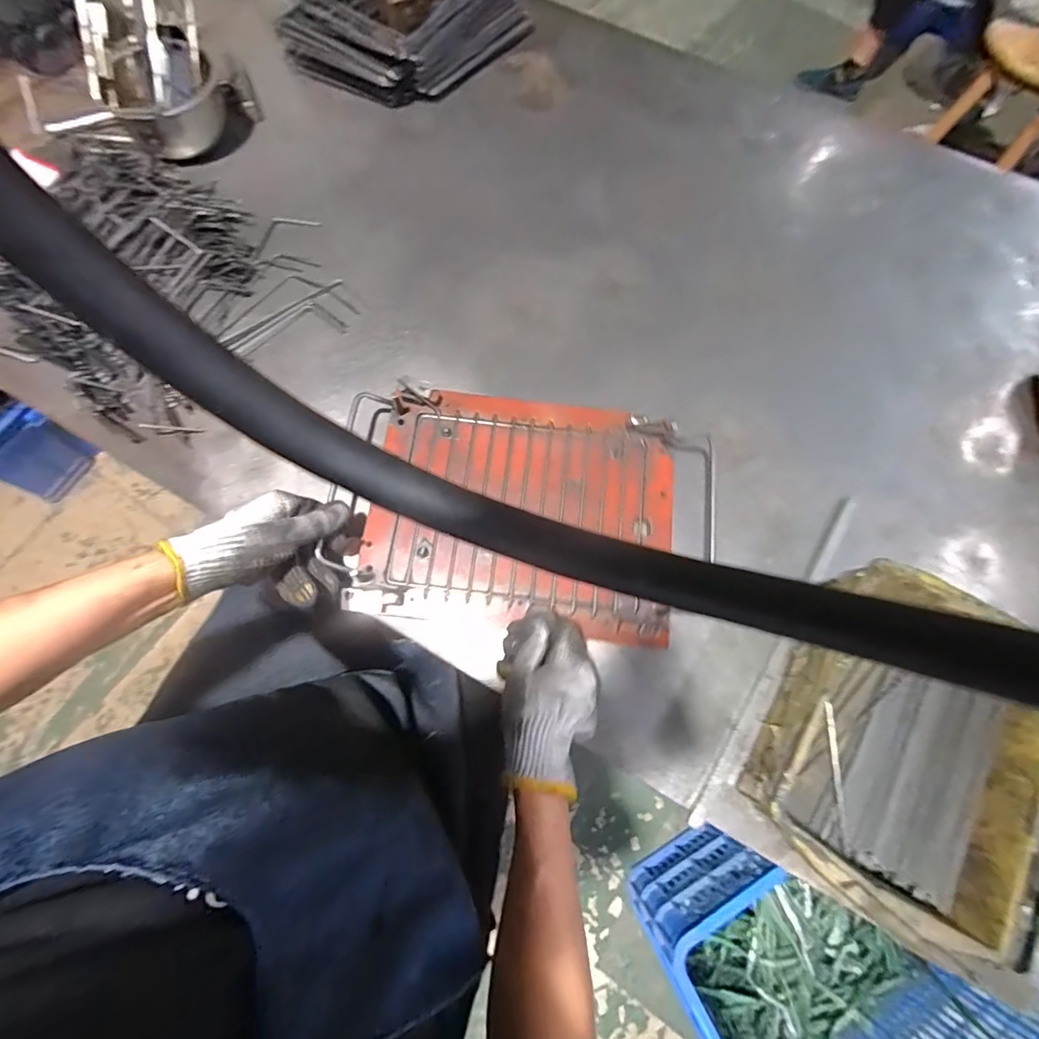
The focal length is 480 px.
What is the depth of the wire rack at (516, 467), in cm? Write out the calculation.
Edges: (365, 511), (714, 555)
True size: about 35.3 cm
Apparent size = sqrt((714 - 365)^2 + (555 - 511)^2) = 352 px
Distance from the camera = focal length * true size / apparent size = 480 * 35.3 / 352 = 48.1 cm
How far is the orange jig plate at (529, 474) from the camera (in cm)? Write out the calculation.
Edges: (368, 507), (672, 543)
True size: about 30.9 cm
Apparent size = sqrt((672 - 368)^2 + (543 - 507)^2) = 306 px
Distance from the camera = focal length * true size / apparent size = 480 * 30.9 / 306 = 48.5 cm
